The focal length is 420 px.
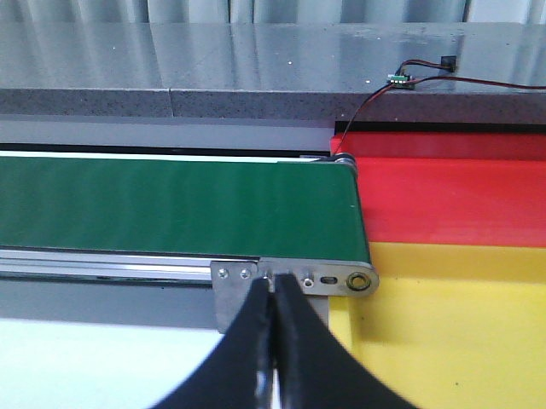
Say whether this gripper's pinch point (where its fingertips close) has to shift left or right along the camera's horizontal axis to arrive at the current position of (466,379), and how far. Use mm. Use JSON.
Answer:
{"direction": "right", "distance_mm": 127}

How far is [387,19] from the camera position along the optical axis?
108.9 cm

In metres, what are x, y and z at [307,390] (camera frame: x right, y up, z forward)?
(0.006, -0.030, 0.065)

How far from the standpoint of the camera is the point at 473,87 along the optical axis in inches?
20.99

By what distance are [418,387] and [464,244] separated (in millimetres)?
135

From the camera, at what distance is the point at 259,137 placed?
0.593 meters

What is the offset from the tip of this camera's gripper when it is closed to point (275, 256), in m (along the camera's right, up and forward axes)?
(0.001, -0.011, 0.174)

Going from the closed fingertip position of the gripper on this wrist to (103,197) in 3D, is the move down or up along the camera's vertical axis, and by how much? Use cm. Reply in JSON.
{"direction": "up", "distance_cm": 3.0}

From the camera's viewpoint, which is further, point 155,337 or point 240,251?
point 155,337

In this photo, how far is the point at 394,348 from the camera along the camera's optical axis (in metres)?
0.303

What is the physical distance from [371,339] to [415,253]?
9.1 centimetres

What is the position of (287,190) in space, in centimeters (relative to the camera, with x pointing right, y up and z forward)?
(1.6, 0.4, 37.2)

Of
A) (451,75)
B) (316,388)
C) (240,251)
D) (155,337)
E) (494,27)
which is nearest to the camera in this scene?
(316,388)

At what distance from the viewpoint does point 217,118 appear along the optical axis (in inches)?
22.69

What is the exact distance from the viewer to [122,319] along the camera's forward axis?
1.102 ft

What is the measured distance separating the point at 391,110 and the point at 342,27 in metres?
0.529

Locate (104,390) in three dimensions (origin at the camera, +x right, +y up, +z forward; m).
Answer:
(-0.110, -0.131, 0.283)

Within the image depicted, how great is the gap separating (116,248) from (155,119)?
32.2 centimetres

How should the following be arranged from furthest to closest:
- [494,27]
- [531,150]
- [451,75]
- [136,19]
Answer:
[136,19] > [494,27] > [451,75] > [531,150]

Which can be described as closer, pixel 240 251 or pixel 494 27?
pixel 240 251

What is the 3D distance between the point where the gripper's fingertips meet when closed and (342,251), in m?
0.183

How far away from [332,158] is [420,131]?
0.200 meters

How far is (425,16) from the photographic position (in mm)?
1078

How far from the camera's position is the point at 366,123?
0.562 metres

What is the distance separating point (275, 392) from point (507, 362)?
0.697 feet

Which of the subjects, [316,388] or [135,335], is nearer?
[316,388]

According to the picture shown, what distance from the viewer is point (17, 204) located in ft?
1.178
